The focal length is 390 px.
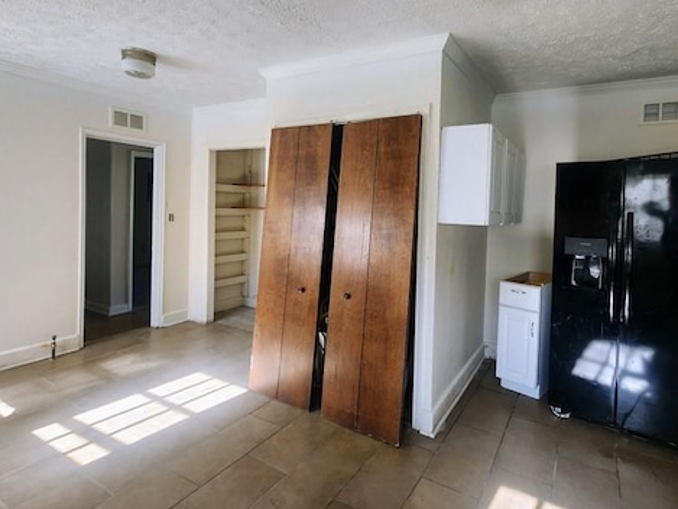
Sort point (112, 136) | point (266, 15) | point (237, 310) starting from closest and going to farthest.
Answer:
point (266, 15)
point (112, 136)
point (237, 310)

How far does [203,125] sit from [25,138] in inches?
65.5

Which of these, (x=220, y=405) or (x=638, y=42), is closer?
(x=638, y=42)

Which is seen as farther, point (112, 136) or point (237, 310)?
point (237, 310)

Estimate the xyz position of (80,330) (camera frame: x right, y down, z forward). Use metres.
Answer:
(-2.48, 0.71, 4.01)

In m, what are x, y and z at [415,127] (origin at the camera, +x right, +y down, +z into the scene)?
(0.50, -0.82, 2.42)

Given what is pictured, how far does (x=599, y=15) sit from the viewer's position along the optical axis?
1931 millimetres

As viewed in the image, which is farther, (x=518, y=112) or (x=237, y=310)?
(x=237, y=310)

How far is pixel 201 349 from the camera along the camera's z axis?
4.06m

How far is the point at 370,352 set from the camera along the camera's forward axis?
8.62 ft

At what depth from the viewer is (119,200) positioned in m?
5.10

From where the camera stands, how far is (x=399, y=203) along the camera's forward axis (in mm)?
2491

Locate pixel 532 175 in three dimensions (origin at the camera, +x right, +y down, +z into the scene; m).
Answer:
(1.82, -0.75, 3.51)

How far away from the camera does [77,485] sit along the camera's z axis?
87.3 inches

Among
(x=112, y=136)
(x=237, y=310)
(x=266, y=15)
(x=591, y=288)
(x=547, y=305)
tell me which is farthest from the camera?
(x=237, y=310)

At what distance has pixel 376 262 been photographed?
2.59 meters

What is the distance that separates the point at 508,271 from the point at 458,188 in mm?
1658

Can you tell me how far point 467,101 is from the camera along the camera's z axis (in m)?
2.87

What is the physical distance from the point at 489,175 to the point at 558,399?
1.73 metres

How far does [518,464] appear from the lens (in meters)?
2.35

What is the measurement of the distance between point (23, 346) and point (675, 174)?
516 cm

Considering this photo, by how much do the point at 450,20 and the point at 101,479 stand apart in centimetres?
313

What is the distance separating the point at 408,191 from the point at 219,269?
3.48m
